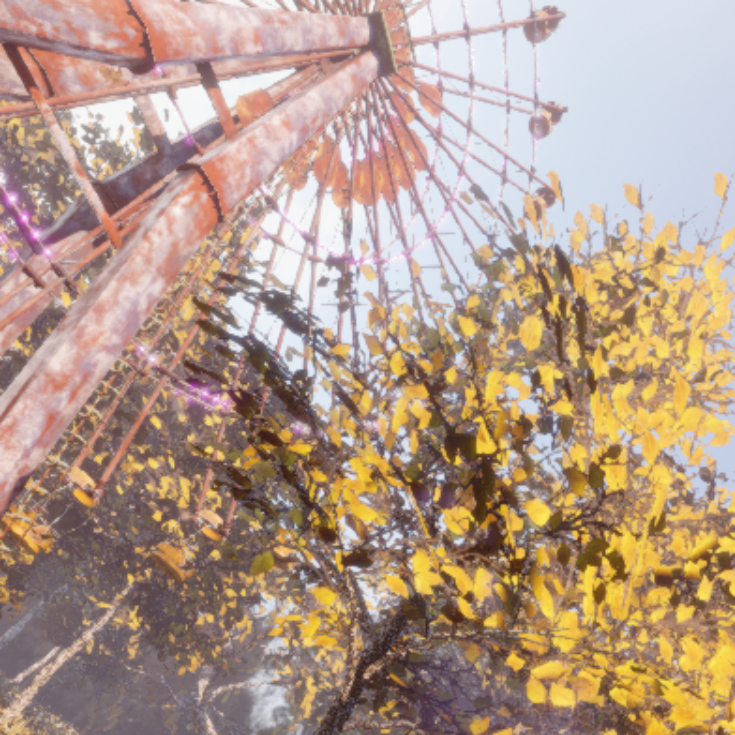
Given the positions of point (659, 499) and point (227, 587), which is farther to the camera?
point (227, 587)

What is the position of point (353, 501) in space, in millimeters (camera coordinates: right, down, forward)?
(-192, 2236, 9687)

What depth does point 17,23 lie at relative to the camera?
50.8ft

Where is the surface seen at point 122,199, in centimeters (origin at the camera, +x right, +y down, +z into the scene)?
(-867, -585, 2364)

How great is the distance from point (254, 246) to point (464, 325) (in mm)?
46616

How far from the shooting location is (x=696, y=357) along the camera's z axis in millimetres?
8317

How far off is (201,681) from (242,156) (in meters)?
49.4

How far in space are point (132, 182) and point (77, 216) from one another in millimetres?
2380

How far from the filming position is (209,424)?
44923mm

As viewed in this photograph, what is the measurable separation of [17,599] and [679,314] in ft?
123

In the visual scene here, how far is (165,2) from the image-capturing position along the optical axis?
1859 centimetres

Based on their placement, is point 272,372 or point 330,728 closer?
point 272,372

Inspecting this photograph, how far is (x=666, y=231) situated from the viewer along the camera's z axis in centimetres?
1401

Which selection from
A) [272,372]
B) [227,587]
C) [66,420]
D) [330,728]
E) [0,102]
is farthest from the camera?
[0,102]

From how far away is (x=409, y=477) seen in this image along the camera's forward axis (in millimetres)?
11439

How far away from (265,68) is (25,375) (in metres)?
14.5

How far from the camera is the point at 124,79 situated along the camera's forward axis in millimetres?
23496

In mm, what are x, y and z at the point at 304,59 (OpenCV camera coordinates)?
(-2225, -11699, 25344)

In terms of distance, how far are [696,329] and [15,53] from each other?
17543mm

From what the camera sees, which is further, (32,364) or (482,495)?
(32,364)

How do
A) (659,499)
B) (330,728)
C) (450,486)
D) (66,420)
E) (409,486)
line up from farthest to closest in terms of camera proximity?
(66,420), (330,728), (409,486), (450,486), (659,499)

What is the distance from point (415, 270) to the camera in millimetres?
10211

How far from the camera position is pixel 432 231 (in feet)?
106
